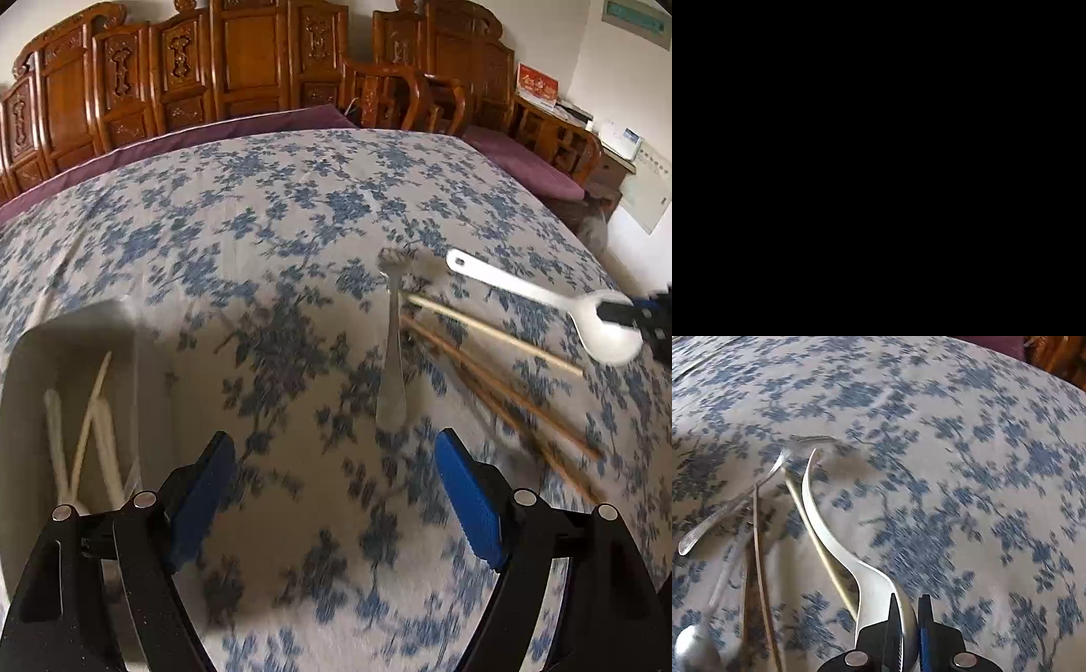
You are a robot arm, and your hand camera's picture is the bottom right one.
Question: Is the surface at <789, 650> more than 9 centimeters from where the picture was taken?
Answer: Yes.

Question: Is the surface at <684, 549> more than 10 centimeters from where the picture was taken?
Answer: Yes.

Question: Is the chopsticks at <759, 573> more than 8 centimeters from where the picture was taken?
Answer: Yes.

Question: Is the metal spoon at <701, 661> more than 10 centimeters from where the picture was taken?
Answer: Yes.

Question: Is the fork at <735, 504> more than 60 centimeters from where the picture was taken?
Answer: No.

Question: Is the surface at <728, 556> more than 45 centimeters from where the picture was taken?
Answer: No.

